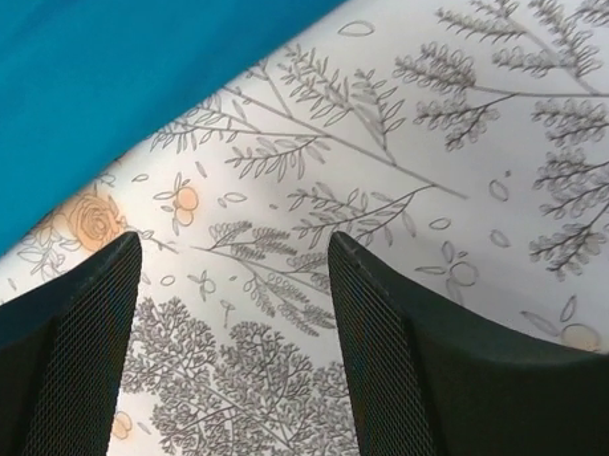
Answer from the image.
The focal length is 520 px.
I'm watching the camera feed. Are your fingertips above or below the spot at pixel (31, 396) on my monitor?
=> above
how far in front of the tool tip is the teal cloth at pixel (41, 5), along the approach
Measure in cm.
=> 12
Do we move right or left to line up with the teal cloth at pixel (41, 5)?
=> left
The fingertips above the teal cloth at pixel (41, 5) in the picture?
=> no
